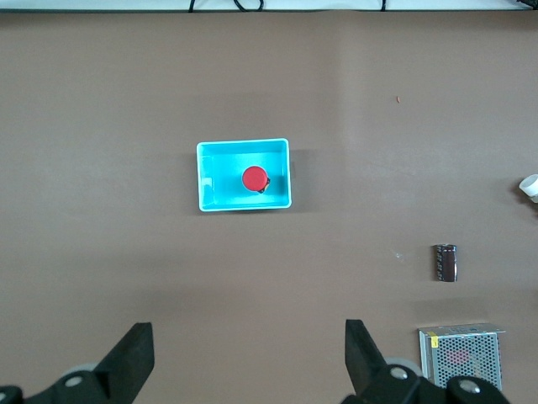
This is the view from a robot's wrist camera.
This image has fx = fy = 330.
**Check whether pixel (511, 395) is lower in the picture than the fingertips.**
Yes.

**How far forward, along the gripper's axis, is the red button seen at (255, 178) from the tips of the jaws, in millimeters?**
343 millimeters.

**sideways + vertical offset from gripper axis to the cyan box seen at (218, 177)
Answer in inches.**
Left 3.3 inches; up 3.0 inches.

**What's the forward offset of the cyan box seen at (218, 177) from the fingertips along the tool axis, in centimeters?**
42.2 centimeters.

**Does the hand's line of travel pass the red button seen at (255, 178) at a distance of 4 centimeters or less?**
No.

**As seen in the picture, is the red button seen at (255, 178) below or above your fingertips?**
Above.

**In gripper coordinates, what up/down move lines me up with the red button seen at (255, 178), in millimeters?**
Up 73 millimeters.

